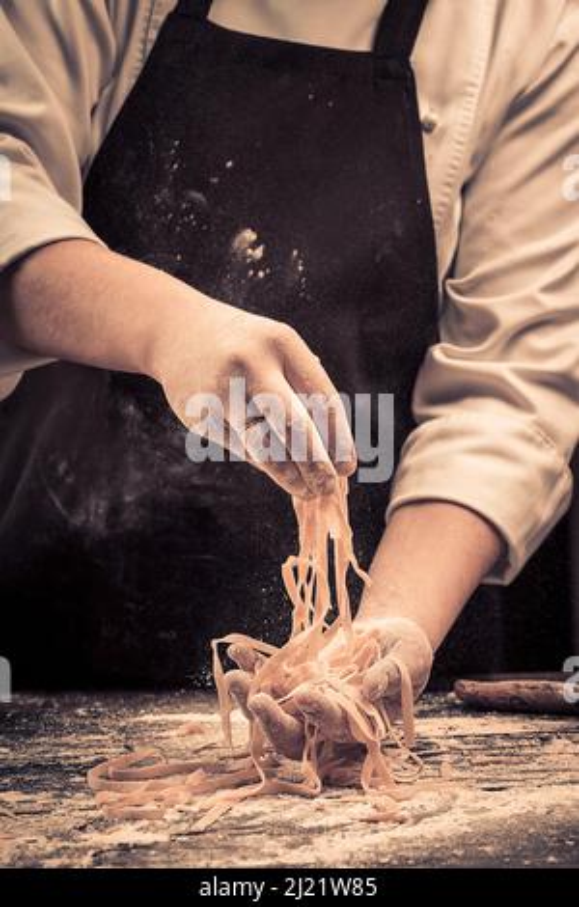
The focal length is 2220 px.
- the jacket sleeve cuff located at <489, 479>_width: 0.13 m
